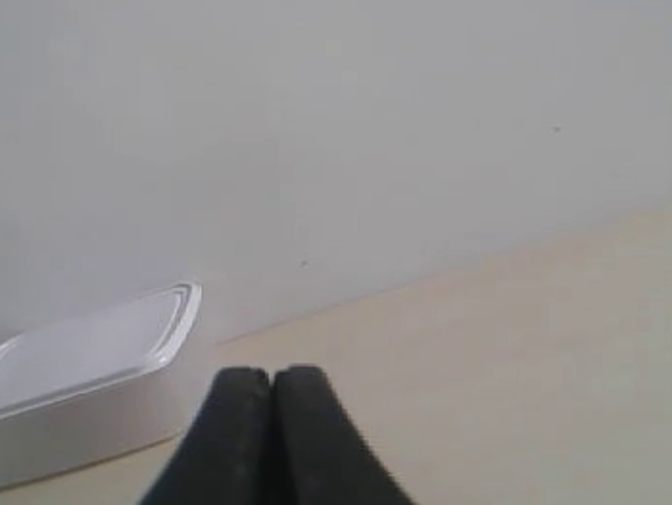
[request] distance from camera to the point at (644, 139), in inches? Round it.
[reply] ~28 in.
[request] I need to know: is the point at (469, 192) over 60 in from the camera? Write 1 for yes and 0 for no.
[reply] 0
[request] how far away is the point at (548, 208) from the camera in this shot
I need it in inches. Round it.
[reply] ~29 in.
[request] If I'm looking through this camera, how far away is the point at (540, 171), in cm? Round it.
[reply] ~73 cm.
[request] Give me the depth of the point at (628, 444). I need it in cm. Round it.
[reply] ~51 cm.
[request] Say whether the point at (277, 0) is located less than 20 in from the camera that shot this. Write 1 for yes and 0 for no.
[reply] 0
